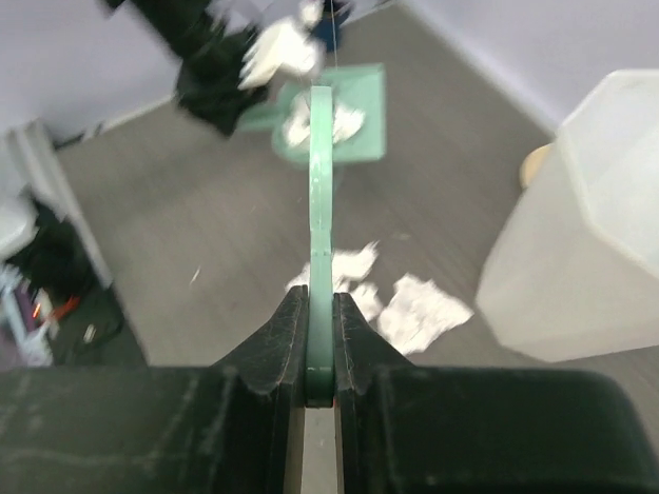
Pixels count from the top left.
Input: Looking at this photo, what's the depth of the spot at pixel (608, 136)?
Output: 0.395 m
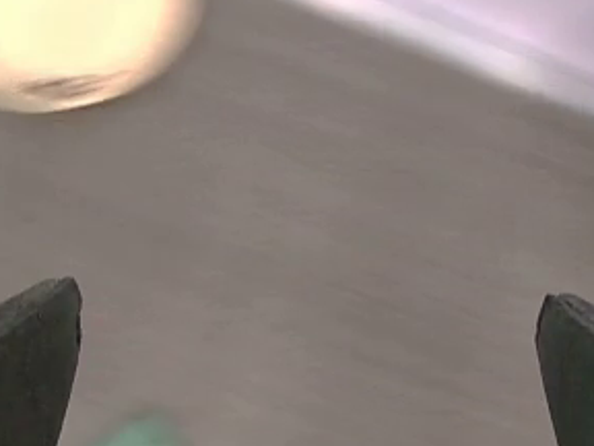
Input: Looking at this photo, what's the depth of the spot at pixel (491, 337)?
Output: 0.476 m
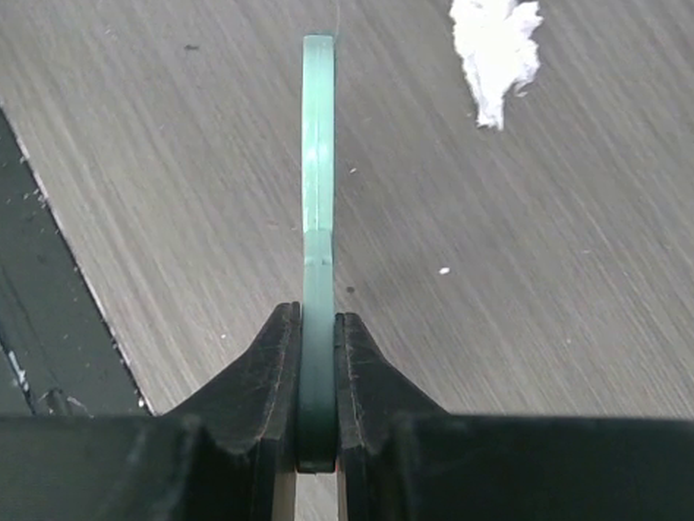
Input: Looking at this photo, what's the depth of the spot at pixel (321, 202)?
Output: 0.168 m
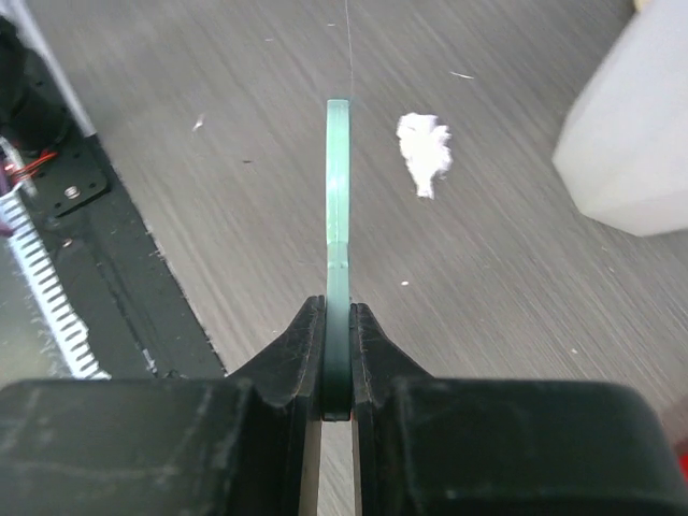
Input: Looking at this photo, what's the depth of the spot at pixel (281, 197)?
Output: 0.435 m
